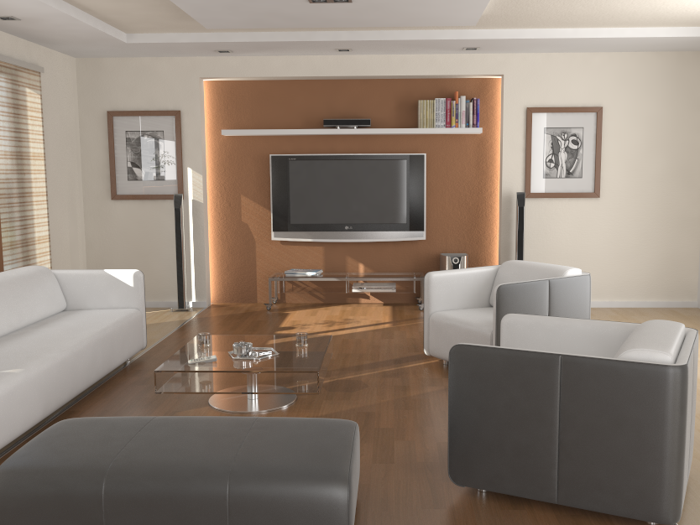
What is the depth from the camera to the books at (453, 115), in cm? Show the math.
Opposite edges: (453, 99), (453, 128)
Physical size across the view ~ 28.4 cm
Apparent size = 128 - 99 = 29 px
Focal length ~ 740 px
Distance from the camera = focal length * physical size / apparent size = 740 * 28.4 / 29 = 724.7 cm
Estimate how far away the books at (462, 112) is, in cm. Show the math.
Opposite edges: (463, 95), (462, 128)
Physical size across the view ~ 32.9 cm
Apparent size = sqrt((463 - 462)**2 + (128 - 95)**2) = 33 px
Distance from the camera = focal length * physical size / apparent size = 740 * 32.9 / 33 = 737.8 cm
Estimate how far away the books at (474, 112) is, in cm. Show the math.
Opposite edges: (473, 97), (473, 127)
Physical size across the view ~ 30.1 cm
Apparent size = 127 - 97 = 30 px
Distance from the camera = focal length * physical size / apparent size = 740 * 30.1 / 30 = 742.5 cm
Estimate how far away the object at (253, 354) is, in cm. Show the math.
Opposite edges: (228, 353), (278, 353)
Physical size across the view ~ 29.3 cm
Apparent size = 278 - 228 = 50 px
Distance from the camera = focal length * physical size / apparent size = 740 * 29.3 / 50 = 433.6 cm
